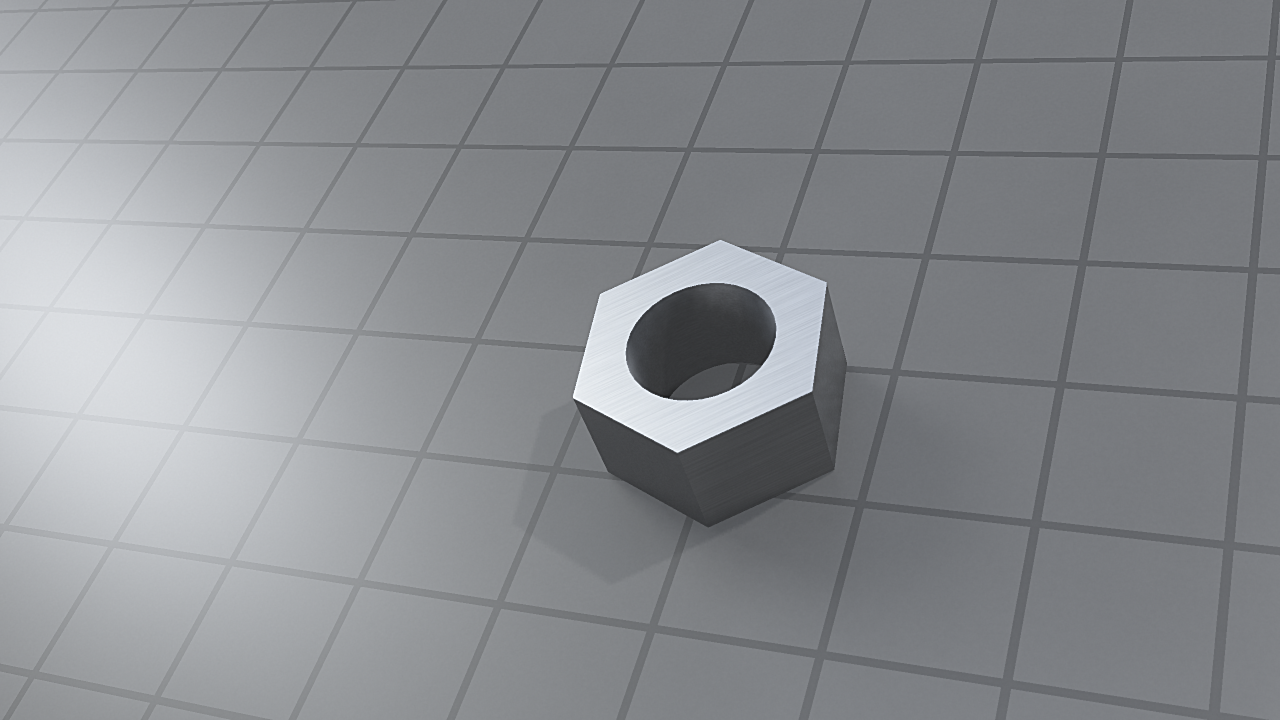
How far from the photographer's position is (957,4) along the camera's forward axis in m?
0.301

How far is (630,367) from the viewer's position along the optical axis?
0.234 m

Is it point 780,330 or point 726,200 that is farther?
point 726,200

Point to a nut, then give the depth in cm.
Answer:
(697, 335), 24.7 cm

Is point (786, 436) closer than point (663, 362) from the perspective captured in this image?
Yes

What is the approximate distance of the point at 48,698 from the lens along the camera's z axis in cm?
24.5

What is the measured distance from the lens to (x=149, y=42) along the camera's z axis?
0.380m

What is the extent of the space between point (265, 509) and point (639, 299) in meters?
0.079

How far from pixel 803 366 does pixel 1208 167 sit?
0.289 ft

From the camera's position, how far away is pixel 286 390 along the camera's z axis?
279mm

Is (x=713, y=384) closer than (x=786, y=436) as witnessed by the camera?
No

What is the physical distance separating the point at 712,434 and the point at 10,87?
25.8 cm

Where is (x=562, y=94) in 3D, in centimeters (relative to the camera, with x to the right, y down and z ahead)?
(-1.7, -5.8, 31.7)

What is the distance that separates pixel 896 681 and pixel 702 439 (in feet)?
0.147

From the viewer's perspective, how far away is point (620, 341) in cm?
23.5

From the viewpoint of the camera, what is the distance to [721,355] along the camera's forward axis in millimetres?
252

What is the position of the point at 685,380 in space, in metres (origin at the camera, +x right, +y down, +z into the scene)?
(0.008, 0.004, 0.253)

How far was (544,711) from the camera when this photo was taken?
0.218 metres
